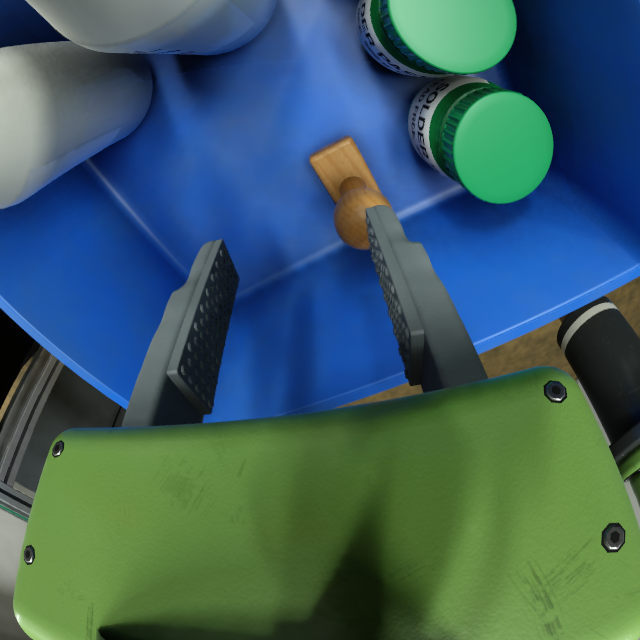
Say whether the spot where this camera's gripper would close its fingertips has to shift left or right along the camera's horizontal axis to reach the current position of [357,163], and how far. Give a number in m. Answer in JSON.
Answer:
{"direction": "right", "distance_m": 0.032}

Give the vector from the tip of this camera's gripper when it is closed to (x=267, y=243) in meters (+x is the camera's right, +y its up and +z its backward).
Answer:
(-0.030, 0.020, -0.100)

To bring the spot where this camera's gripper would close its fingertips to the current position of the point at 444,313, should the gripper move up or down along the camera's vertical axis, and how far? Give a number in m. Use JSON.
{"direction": "down", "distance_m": 0.035}

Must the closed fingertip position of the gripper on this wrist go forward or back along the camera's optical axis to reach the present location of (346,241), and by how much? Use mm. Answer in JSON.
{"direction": "forward", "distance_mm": 21}

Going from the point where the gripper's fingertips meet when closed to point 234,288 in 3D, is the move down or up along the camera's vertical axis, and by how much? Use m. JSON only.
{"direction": "down", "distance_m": 0.024}

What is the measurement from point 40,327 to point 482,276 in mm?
238

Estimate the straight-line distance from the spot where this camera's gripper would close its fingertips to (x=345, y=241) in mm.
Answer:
31

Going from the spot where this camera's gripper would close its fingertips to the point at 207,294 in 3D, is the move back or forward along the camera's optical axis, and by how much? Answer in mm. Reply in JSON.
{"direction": "back", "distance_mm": 34}

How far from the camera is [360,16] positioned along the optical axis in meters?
0.117

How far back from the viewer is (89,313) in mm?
163

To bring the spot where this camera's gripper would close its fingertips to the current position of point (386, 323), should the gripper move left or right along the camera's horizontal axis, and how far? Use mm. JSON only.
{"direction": "right", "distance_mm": 46}

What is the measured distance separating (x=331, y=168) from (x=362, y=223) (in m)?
0.060

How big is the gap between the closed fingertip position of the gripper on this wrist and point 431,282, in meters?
0.074

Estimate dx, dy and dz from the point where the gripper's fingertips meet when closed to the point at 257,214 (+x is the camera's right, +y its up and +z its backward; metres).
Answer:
(-0.035, 0.038, -0.083)

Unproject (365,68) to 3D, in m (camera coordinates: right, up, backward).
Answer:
(0.027, 0.150, -0.158)

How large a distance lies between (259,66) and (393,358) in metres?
0.185

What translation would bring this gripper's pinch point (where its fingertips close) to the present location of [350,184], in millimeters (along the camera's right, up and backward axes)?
(27, 43, -43)

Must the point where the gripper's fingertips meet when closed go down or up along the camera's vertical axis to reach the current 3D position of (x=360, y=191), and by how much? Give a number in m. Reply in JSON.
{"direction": "up", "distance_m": 0.026}

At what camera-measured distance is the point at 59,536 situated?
37 millimetres

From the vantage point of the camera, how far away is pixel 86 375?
15.2 centimetres
